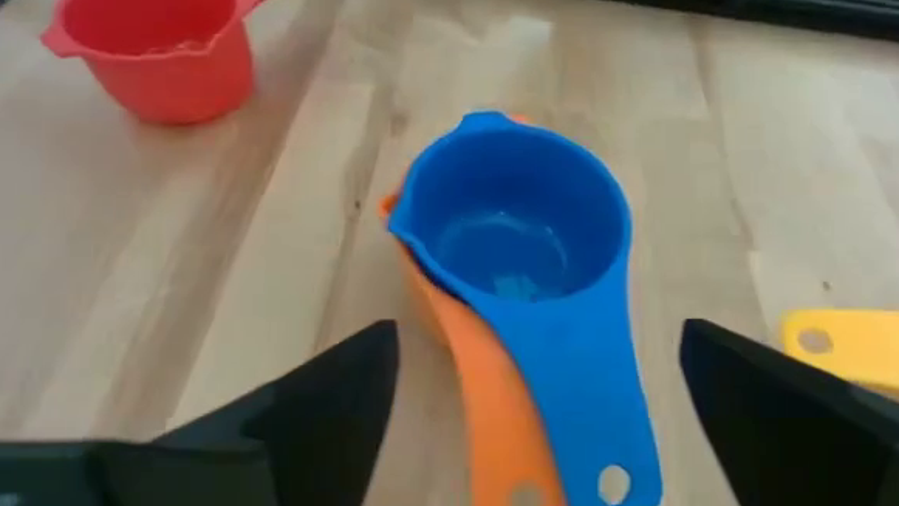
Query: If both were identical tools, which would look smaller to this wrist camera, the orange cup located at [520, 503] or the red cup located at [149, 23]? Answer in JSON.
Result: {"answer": "the red cup"}
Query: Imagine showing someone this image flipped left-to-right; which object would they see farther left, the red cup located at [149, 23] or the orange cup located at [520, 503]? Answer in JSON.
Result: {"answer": "the orange cup"}
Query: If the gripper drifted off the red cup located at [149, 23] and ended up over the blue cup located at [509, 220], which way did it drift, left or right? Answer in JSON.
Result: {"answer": "right"}
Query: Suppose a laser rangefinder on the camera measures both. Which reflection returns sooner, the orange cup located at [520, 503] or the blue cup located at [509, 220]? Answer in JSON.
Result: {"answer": "the orange cup"}
